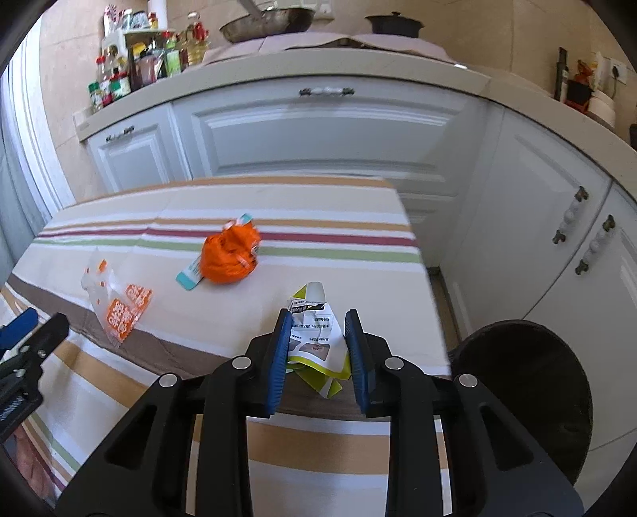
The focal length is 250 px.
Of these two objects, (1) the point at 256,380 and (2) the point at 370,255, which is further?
(2) the point at 370,255

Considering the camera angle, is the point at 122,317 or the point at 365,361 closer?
the point at 365,361

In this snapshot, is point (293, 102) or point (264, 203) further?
point (293, 102)

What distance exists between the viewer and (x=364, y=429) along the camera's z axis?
0.106m

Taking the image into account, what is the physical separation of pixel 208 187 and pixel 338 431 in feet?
1.036

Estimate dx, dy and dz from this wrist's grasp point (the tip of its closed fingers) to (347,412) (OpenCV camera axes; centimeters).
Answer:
(1.4, 4.9, -1.5)

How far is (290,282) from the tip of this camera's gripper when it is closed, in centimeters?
6.0

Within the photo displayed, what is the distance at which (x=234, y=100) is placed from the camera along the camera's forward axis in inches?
18.24

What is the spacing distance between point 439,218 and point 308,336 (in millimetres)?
728

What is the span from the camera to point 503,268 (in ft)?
1.533

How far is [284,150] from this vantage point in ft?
1.853

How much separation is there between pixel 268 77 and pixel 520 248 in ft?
2.182

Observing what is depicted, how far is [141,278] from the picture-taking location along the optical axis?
7.36 inches

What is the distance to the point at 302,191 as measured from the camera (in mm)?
280

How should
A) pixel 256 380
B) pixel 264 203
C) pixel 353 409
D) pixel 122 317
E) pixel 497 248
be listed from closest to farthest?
pixel 256 380
pixel 353 409
pixel 122 317
pixel 264 203
pixel 497 248

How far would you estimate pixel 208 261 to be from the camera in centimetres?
16.3

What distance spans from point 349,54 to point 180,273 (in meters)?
0.509

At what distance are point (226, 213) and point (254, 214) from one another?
0.034 metres

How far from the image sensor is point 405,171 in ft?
1.958

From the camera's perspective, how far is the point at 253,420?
111 mm

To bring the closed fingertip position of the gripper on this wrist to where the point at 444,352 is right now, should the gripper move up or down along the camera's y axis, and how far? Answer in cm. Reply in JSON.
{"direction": "down", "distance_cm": 2.6}

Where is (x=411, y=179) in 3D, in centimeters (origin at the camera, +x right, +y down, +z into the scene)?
(25.1, -20.9, 61.6)

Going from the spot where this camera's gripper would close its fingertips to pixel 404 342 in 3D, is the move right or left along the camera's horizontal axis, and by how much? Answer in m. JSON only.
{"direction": "right", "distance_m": 0.053}

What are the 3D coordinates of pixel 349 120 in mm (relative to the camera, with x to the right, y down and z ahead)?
(69, -316, 507)

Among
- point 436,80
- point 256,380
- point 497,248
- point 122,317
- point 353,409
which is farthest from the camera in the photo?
point 497,248

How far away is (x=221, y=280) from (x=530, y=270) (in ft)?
1.799

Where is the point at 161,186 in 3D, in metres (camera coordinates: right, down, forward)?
(-0.253, -0.111, 0.322)
